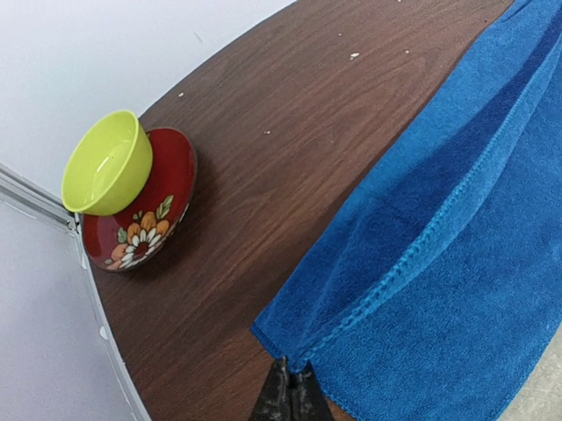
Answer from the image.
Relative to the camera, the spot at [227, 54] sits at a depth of 33.8 centimetres.
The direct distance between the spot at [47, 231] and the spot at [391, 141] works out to 42.6 centimetres.
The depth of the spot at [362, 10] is 30.2 centimetres.
